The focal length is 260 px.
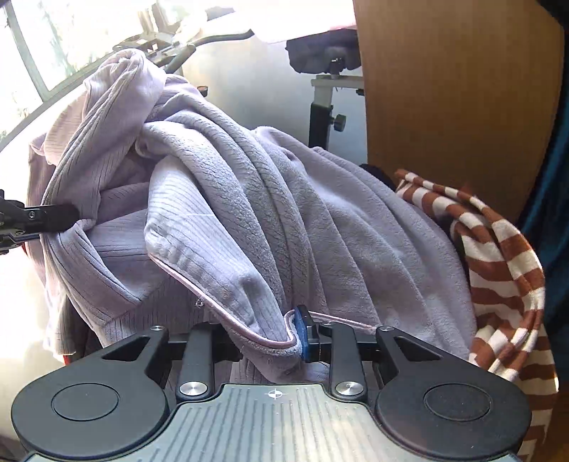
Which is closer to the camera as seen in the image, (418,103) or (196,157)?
(196,157)

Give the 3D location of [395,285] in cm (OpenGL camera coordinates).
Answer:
(8.2, -2.7, -16.2)

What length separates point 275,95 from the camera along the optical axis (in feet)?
3.321

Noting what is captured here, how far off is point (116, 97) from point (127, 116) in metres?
0.014

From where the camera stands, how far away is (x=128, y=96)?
0.404 ft

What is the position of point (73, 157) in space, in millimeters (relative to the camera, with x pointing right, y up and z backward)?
(-106, 47, -109)

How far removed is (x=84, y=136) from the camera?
0.364 feet

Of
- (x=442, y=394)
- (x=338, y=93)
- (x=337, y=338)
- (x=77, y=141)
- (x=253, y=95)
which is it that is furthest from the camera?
(x=253, y=95)

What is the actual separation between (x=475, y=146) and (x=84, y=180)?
476mm

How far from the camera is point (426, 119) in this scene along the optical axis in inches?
12.77

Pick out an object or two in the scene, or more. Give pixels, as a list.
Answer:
- brown-and-white striped garment (504, 269)

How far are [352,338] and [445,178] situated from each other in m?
0.428

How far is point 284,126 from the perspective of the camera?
1.105m

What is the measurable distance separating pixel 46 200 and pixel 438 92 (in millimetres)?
447

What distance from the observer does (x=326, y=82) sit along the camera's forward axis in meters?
0.617

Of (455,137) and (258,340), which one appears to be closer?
(258,340)

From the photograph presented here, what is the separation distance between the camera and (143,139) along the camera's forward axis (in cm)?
13.5

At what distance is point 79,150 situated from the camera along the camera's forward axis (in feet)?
0.362
